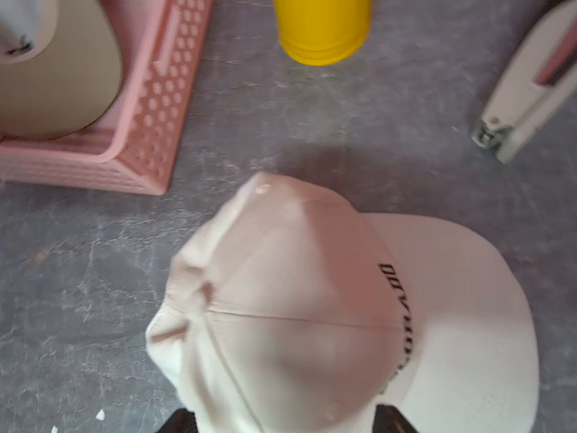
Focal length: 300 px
Which sits nearest the claw tips: the pink perforated basket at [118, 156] or the cap at [328, 311]? the cap
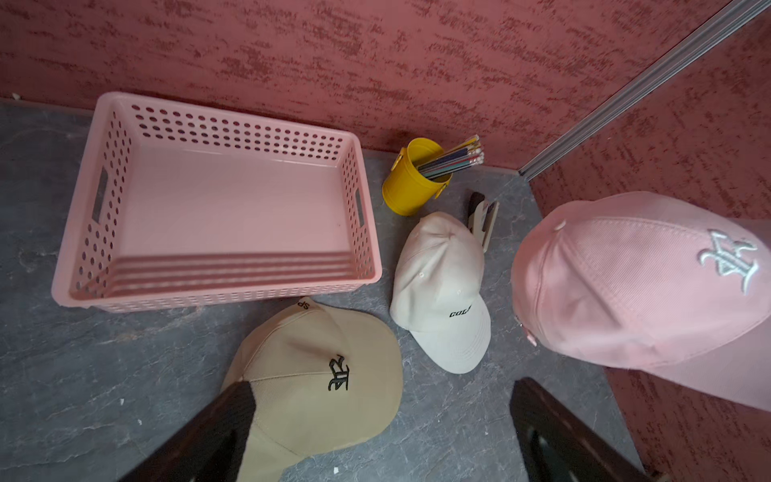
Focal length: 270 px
Which sits nearest the claw tips: the pink basket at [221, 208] or the tan cap? the tan cap
